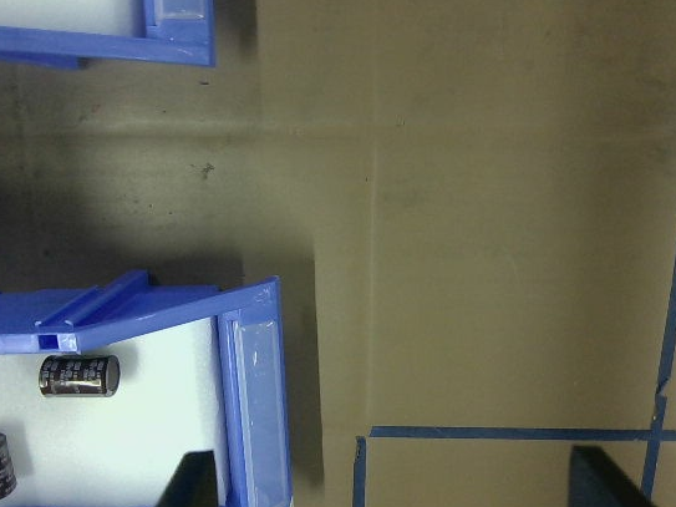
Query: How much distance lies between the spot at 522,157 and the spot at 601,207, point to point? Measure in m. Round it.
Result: 0.07 m
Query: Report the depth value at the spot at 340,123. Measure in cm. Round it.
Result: 41 cm
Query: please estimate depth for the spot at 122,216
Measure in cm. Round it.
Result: 43 cm
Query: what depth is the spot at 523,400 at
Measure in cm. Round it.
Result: 46 cm
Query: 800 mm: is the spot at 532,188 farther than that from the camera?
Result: No
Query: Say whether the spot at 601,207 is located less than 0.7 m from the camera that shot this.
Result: Yes
